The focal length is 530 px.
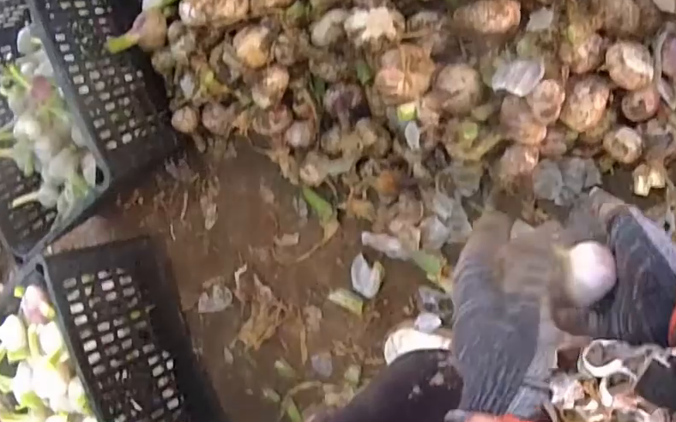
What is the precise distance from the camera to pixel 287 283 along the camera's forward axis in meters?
0.721

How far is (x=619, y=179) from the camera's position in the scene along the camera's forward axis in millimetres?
530

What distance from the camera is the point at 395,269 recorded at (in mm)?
650

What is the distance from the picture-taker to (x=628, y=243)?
1.050ft

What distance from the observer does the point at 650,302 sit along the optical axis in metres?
0.301

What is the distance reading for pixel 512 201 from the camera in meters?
0.582
